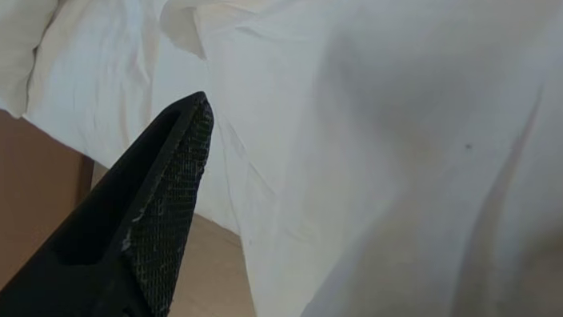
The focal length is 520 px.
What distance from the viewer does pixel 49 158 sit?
6.145ft

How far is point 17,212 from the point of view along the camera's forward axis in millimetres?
1848

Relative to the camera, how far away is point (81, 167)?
1931mm

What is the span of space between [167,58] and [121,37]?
87 mm

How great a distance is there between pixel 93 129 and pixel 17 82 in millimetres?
180

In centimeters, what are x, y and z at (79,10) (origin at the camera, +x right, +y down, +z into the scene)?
(-21.1, -15.7, 58.2)

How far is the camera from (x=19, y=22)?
60.7cm

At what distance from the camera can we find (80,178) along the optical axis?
6.403 ft

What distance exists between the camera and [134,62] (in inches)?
19.51

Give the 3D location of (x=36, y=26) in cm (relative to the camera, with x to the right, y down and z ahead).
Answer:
(-27.0, -14.8, 62.0)

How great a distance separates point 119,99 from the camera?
0.522 m

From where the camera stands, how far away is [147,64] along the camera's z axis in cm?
48.1

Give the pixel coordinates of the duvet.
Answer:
[493, 42]
